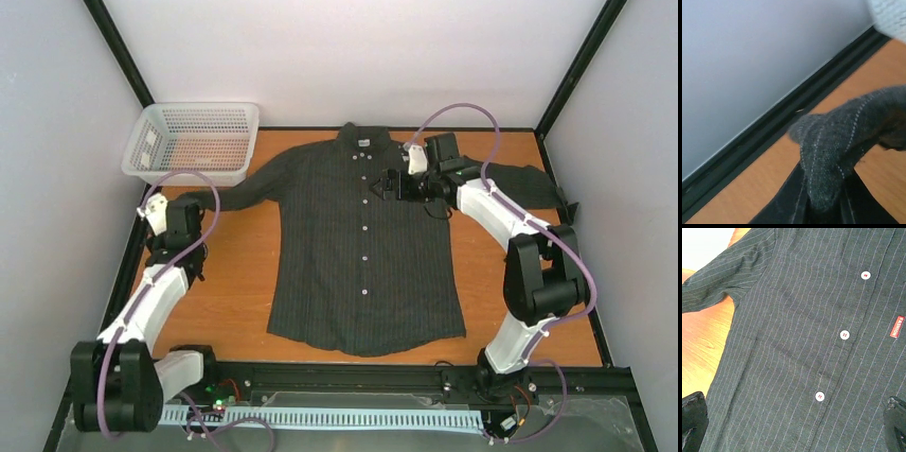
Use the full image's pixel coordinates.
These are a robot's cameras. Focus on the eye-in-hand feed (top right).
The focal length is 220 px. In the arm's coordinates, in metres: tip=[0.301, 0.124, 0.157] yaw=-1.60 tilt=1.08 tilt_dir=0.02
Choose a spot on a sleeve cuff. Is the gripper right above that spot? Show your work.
Sleeve cuff: pixel (822, 174)
Where the gripper would land: (836, 216)
Offset right in the picture: about 0.002 m
Offset up in the picture: about -0.009 m (as if seen from straight overhead; perspective puts the point's pixel above the landing spot)
Picture right, in the arm's axes = (cos(yaw), sin(yaw)) = (cos(-1.60), sin(-1.60)) = (-0.029, -1.000)
Picture up, in the arm's axes = (-sin(yaw), cos(yaw)) = (1.000, -0.029)
Move = offset right * picture right + offset up * picture up = 0.002 * (-0.029, -1.000) + (-0.009) * (1.000, -0.029) = (-0.009, -0.002) m
Target = tip + move = (0.301, 0.124) + (-0.009, -0.002) = (0.292, 0.122) m
Distance to move = sqrt((-0.009)^2 + (-0.002)^2) = 0.009 m
Lined up (within 0.02 m)? 0.009 < 0.02, so yes
